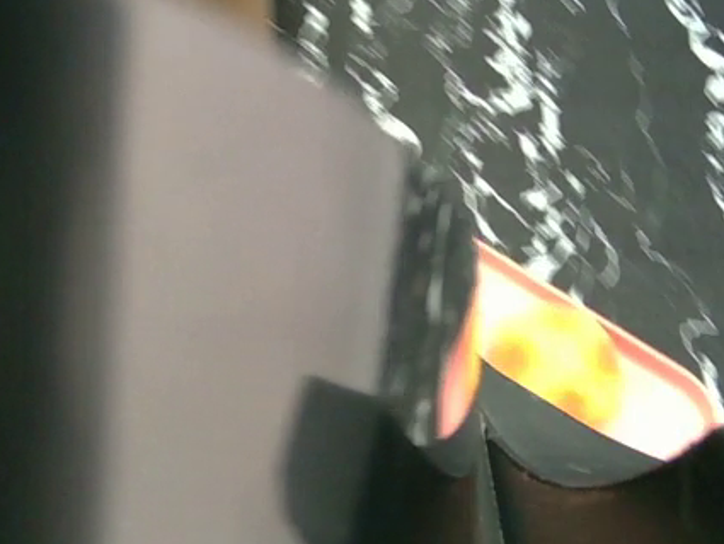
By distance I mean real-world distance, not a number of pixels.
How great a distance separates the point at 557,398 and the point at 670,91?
0.809 ft

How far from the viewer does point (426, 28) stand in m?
0.521

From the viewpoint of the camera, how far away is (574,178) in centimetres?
46.1

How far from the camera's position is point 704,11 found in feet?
1.703

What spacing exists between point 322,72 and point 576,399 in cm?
27.8

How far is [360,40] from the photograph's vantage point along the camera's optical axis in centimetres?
51.9

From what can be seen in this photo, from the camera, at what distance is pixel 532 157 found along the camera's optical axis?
1.539 feet

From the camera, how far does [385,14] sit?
0.529 metres

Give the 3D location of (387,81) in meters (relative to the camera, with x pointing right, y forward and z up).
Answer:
(0.017, 0.501, 0.131)

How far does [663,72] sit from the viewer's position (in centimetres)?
49.6

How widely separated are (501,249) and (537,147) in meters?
0.079

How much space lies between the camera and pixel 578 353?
1.217 ft

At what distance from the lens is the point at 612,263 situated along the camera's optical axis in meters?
0.434

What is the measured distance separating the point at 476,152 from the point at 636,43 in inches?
5.76

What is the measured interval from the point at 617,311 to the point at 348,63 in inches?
9.57

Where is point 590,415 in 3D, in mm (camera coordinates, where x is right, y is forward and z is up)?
(109, 361, -68)

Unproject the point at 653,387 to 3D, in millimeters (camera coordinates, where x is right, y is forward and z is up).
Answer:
(153, 395, -61)

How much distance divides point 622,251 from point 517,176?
0.078 meters
